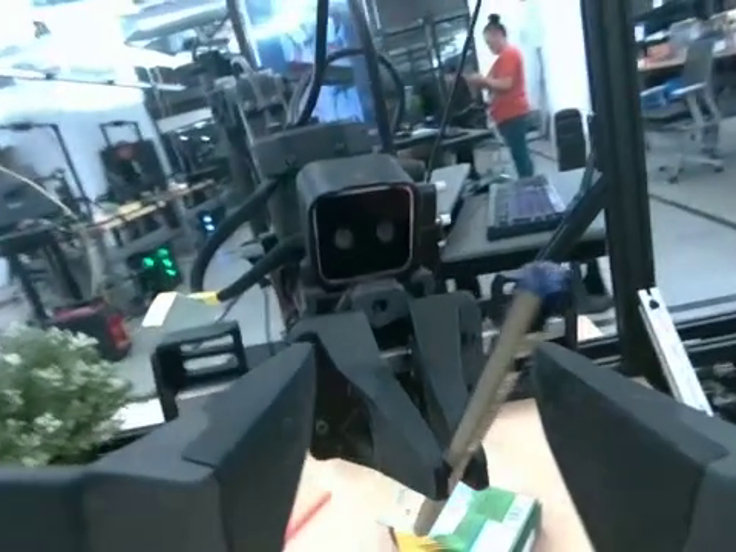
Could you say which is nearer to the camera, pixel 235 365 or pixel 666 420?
pixel 666 420

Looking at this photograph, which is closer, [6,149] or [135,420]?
[135,420]

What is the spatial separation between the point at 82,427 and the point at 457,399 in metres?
0.504

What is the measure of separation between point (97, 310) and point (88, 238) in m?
1.053

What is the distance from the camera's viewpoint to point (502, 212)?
103.1 centimetres

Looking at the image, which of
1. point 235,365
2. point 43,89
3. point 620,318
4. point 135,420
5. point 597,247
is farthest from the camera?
point 43,89

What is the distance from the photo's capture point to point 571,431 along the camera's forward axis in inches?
3.48

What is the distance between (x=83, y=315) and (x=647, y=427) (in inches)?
154.84

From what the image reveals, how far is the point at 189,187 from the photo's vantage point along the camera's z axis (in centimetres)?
534.9

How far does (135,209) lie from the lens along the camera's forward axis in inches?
190.05

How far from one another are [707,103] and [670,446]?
5.627 m

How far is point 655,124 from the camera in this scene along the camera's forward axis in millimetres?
4844

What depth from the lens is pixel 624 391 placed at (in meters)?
0.079

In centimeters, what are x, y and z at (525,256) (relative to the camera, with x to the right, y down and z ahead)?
(28.2, -3.4, 88.4)

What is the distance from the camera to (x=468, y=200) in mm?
1296

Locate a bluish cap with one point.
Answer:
[545,282]

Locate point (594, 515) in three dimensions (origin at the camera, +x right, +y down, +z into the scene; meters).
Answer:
(0.038, 0.041, 0.082)

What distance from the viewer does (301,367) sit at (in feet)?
0.310
